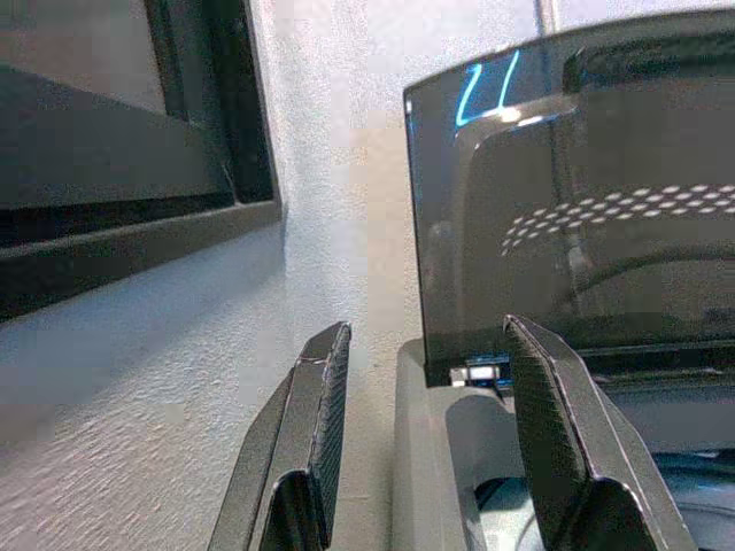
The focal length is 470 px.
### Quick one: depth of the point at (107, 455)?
0.253 meters.

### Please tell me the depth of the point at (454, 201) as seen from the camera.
0.438 meters.

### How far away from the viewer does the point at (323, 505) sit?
0.074 meters.

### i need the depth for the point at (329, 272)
0.670 meters.

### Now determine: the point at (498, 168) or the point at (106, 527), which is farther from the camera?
The point at (498, 168).

